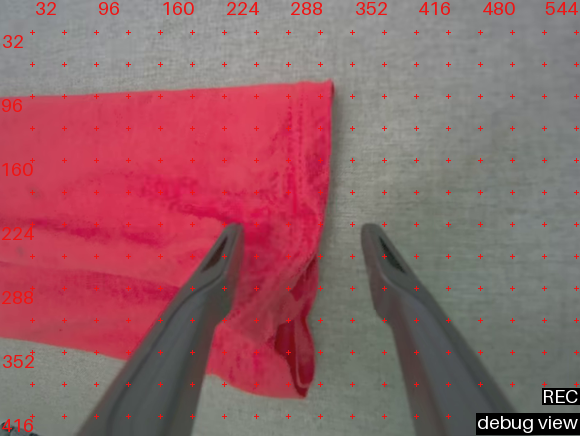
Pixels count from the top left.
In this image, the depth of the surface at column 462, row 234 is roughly 4.8 in.
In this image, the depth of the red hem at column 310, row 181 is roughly 4.9 in.
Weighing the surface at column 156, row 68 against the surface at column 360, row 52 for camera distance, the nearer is the surface at column 360, row 52.
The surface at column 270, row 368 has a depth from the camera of 5.4 in.
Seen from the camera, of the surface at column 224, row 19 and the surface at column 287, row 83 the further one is the surface at column 224, row 19.
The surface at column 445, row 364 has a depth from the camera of 2.4 in.
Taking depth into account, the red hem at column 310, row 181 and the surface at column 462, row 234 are 2.7 in apart.
